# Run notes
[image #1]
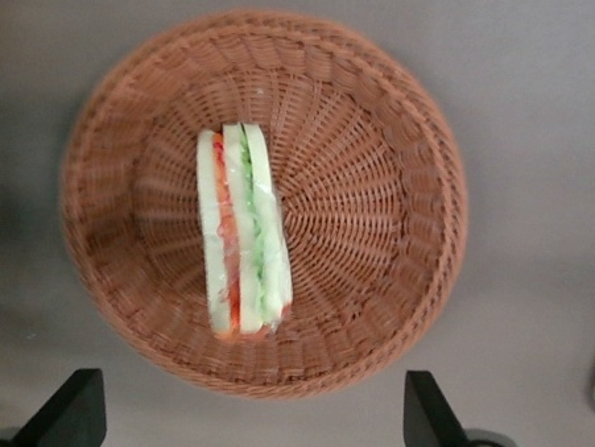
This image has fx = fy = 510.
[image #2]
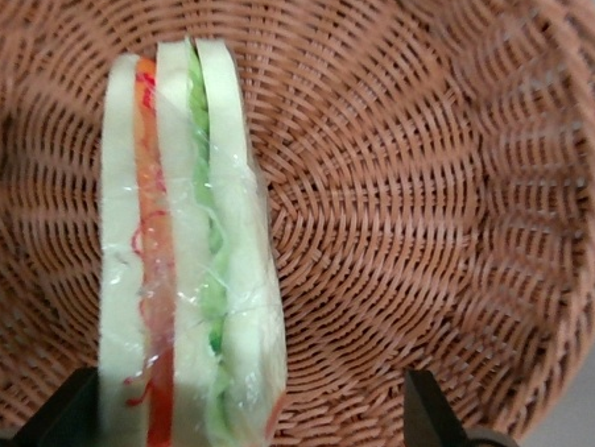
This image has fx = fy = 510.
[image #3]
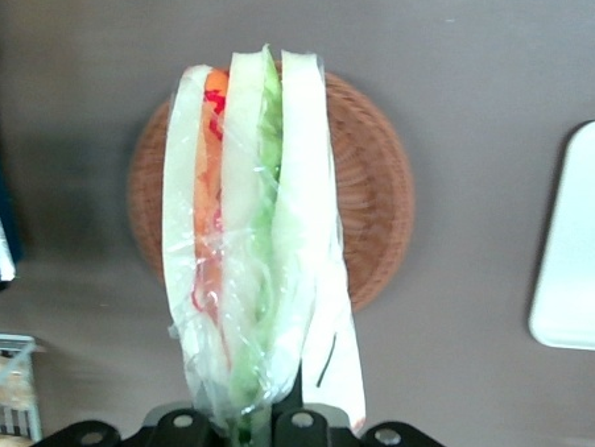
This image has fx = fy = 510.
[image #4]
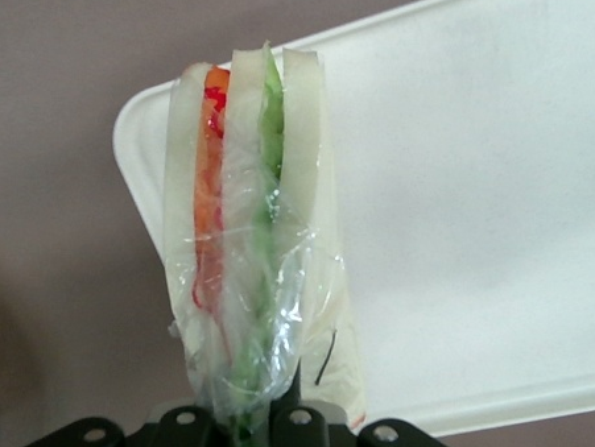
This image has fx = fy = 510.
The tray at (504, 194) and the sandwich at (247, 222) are 20 centimeters apart.
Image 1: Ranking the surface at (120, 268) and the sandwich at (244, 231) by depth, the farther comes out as the surface at (120, 268).
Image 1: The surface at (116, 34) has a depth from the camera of 38 centimeters.
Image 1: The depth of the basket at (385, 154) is 39 centimeters.
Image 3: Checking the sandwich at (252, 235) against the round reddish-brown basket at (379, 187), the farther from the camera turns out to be the round reddish-brown basket.
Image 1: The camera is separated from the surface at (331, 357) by 41 centimeters.
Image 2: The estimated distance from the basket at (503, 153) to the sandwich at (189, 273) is 14 centimeters.
